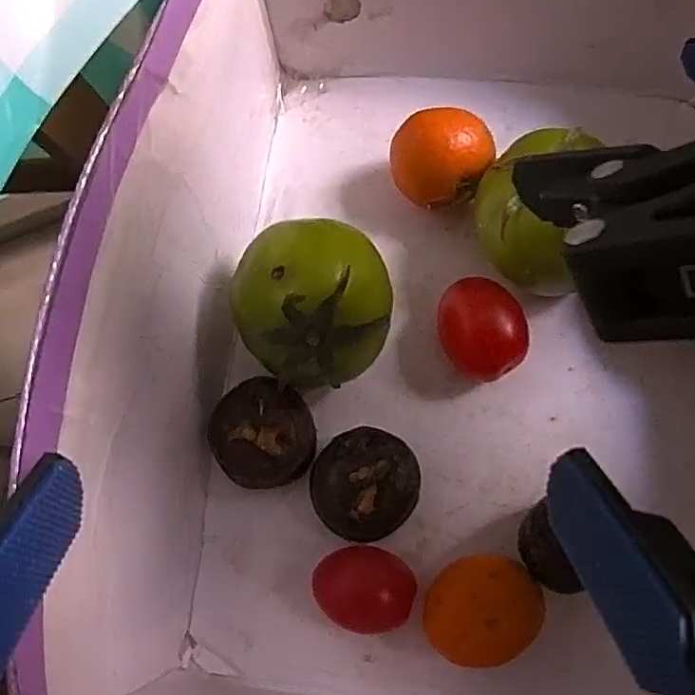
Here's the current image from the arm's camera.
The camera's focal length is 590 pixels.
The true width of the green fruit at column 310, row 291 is 2.2 inches.
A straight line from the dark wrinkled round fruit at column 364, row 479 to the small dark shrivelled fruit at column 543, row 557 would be 2.7 inches long.
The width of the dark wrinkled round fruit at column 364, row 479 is 1.6 inches.
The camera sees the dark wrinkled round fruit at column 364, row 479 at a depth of 7.7 inches.
